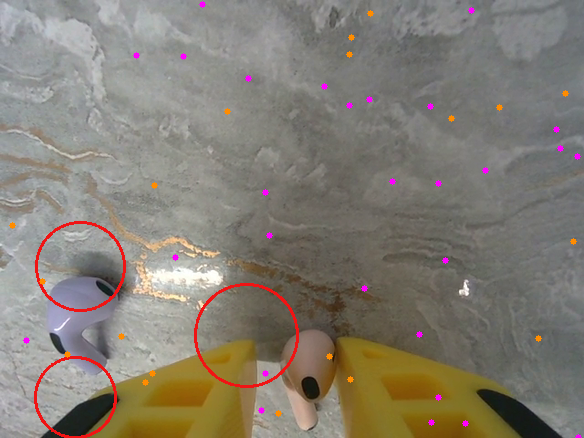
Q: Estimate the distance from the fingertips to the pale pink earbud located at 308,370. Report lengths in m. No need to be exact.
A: 0.01 metres
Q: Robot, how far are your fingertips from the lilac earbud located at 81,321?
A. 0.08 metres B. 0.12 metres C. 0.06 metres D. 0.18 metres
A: C. 0.06 metres
